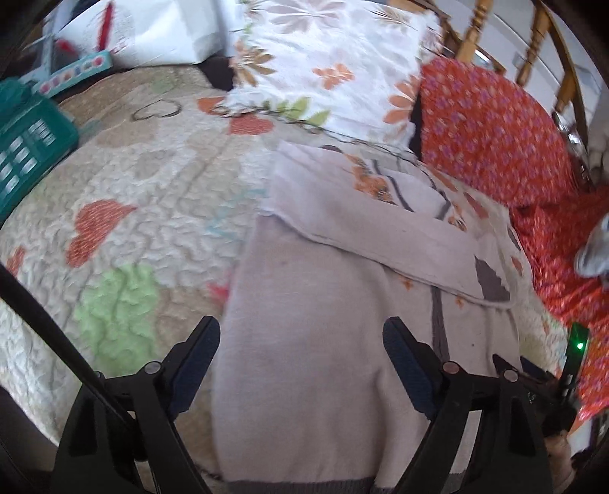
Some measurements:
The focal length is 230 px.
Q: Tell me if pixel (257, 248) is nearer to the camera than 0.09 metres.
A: nope
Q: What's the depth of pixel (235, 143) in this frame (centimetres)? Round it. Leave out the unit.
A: 33
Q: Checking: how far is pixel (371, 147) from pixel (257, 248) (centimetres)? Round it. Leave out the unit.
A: 37
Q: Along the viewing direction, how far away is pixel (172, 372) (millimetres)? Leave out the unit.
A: 64
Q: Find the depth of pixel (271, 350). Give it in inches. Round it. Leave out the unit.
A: 6
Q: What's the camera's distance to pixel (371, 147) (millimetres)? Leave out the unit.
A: 442
